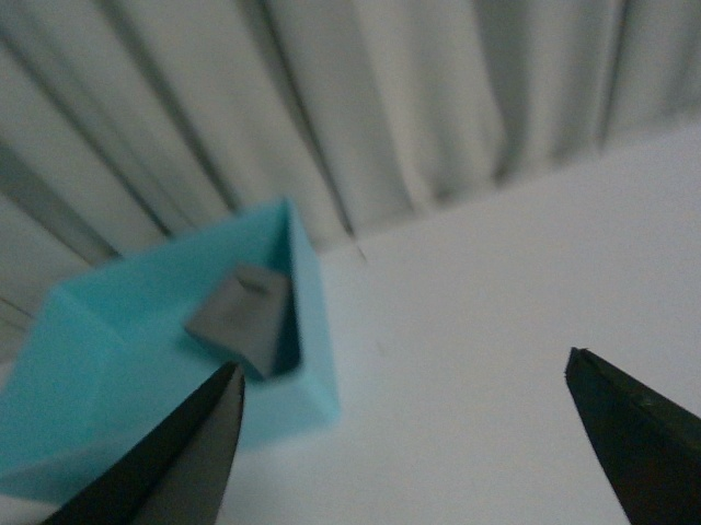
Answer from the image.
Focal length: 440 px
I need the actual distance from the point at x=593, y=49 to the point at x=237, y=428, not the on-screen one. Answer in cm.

49.1

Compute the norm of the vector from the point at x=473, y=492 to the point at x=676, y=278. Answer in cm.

26.7

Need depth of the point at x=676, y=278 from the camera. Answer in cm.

39.3

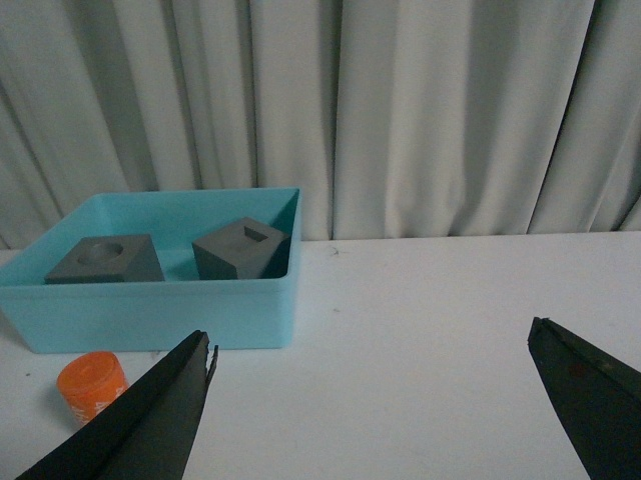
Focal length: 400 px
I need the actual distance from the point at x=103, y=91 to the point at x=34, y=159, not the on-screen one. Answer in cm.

15.5

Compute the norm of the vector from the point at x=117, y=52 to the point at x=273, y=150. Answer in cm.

23.4

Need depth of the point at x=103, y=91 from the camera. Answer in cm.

54.2

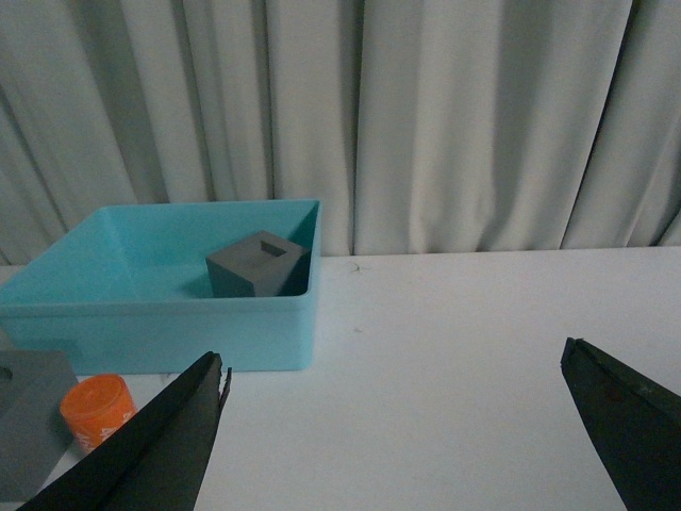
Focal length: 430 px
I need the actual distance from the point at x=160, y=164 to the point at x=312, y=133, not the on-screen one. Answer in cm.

22.0

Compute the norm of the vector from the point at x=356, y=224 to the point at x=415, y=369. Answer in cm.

25.2

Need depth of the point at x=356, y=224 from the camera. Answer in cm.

62.8

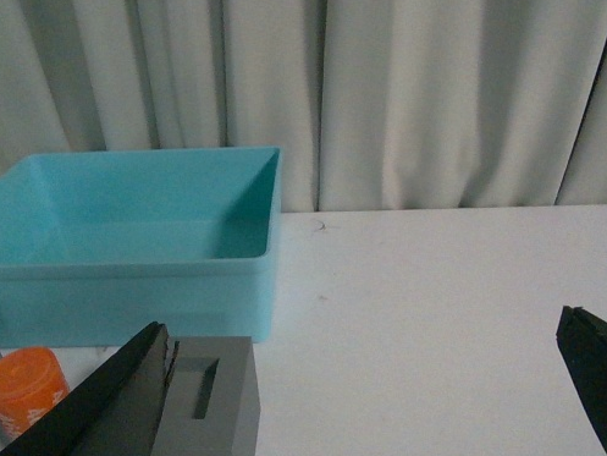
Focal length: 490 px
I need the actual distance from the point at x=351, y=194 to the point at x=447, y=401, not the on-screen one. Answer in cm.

31.0

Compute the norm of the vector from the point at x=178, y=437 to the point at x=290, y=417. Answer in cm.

12.4

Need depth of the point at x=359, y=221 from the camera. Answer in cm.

63.0

